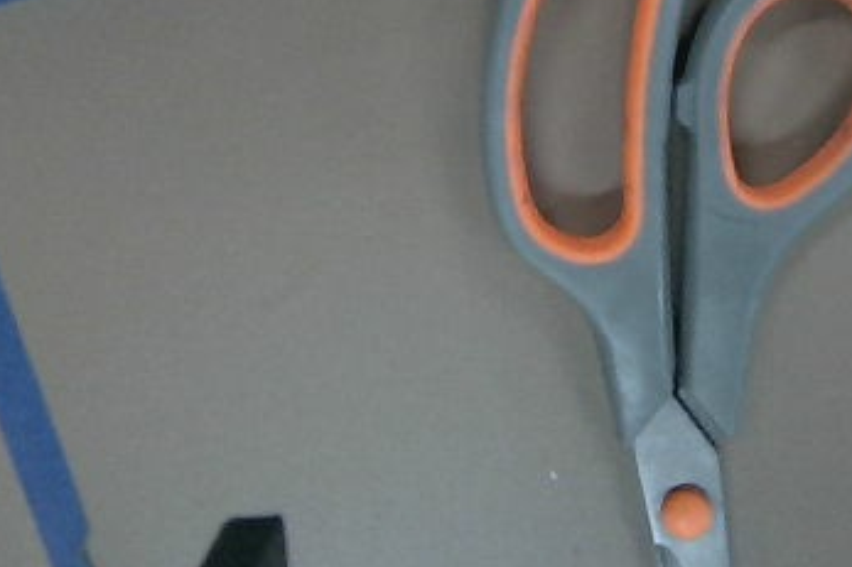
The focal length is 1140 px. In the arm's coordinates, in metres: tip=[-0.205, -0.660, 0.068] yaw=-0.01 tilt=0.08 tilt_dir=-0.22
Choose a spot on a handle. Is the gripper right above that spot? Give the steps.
Handle: at (612, 271)
Where the gripper would land: (583, 385)
Gap right in the picture ≈ 0.005 m
Gap up in the picture ≈ 0.025 m
Picture right, in the arm's axes = (cos(yaw), sin(yaw)) = (cos(-0.01), sin(-0.01)) = (1.000, -0.010)
Picture up, in the arm's axes = (-sin(yaw), cos(yaw)) = (0.010, 1.000)
Move = gap right × picture right + gap up × picture up = 0.005 × (1.000, -0.010) + 0.025 × (0.010, 1.000) = (0.005, 0.025) m
New position = tip + move = (-0.205, -0.660) + (0.005, 0.025) = (-0.200, -0.635) m
Distance to move = √(0.005² + 0.025²) = 0.025 m
Lined up (within 0.02 m)? 0.025 ≥ 0.02, so no
